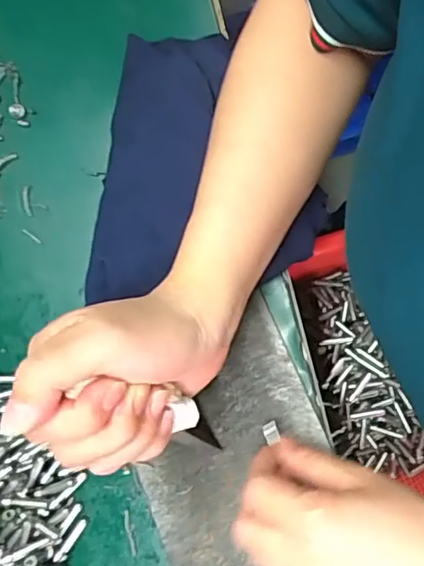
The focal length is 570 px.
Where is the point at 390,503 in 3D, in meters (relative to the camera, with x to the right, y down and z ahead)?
(0.088, 0.107, 0.270)

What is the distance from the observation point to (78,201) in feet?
1.244

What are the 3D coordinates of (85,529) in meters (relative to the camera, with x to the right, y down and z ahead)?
(-0.072, 0.145, 0.345)

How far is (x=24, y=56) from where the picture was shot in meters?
0.403

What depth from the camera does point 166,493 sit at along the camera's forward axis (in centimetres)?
34.3

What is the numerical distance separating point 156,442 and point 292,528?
0.078m

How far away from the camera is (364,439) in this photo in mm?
436

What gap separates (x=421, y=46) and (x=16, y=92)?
0.936 feet

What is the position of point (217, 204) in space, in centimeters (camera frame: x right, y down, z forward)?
(0.5, -3.9, 28.6)

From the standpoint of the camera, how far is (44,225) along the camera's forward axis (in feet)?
1.249

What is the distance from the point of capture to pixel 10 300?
14.76 inches

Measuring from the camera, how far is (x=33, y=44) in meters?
0.407

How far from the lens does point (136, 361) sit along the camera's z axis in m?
0.250

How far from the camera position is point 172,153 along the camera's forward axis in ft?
1.083
